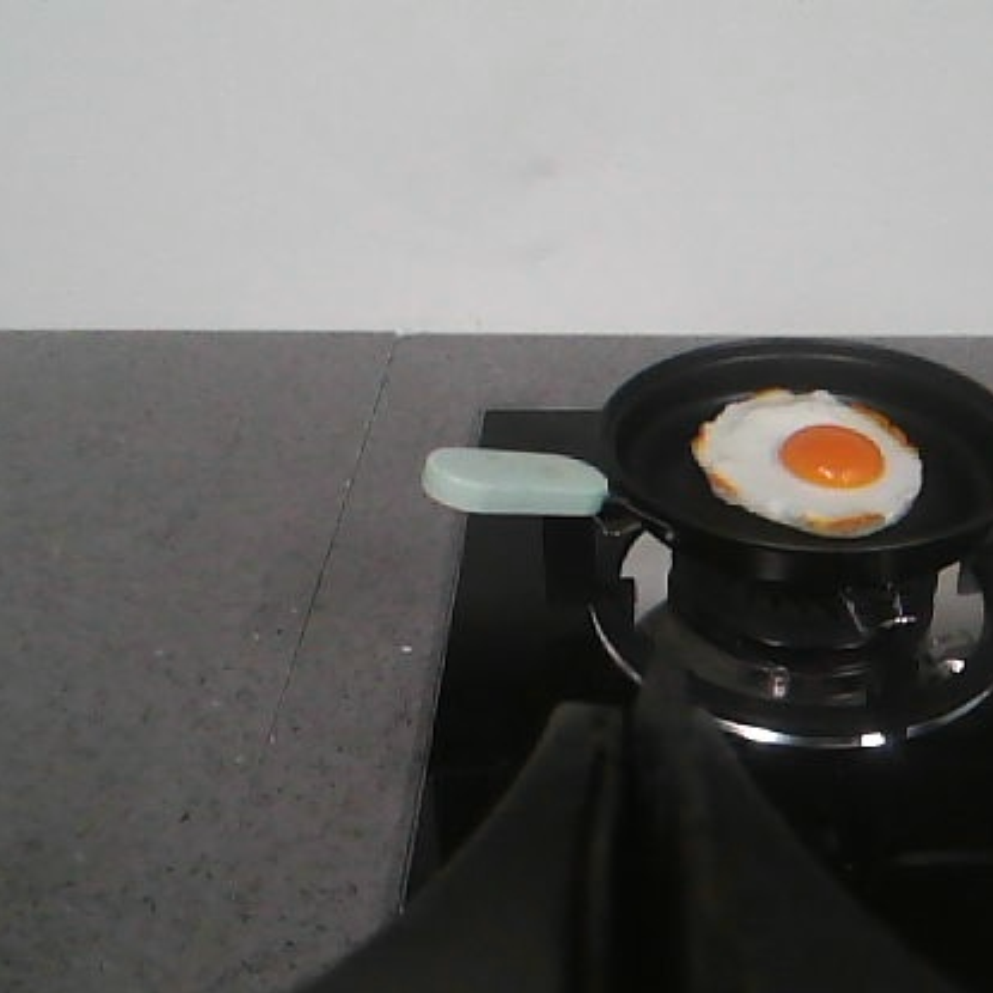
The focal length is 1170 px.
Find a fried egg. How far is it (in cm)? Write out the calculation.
Location: (819, 465)
Edges: (708, 422), (914, 498)
Size in pixels = sqrt((914 - 708)**2 + (498 - 422)**2) = 220 px
Actual size ~ 9.0 cm
Distance = focal length * actual size / size in pixels = 1170 * 9.0 / 220 = 47.9 cm
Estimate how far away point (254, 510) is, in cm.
55.0
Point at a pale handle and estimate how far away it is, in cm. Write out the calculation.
Location: (479, 479)
Edges: (424, 478), (605, 485)
Size in pixels = sqrt((605 - 424)**2 + (485 - 478)**2) = 181 px
Actual size ~ 6.1 cm
Distance = focal length * actual size / size in pixels = 1170 * 6.1 / 181 = 39.4 cm
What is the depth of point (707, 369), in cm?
49.9
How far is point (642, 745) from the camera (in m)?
0.116
